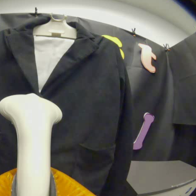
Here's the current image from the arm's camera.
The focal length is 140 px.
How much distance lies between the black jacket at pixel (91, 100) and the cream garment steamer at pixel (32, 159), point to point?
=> 222 mm
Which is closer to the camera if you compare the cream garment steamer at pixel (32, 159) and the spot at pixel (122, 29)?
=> the cream garment steamer at pixel (32, 159)
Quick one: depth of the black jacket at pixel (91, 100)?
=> 307 mm
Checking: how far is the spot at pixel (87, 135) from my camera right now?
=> 279 mm
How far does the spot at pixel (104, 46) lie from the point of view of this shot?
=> 388 mm
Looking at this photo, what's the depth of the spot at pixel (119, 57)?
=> 402 mm
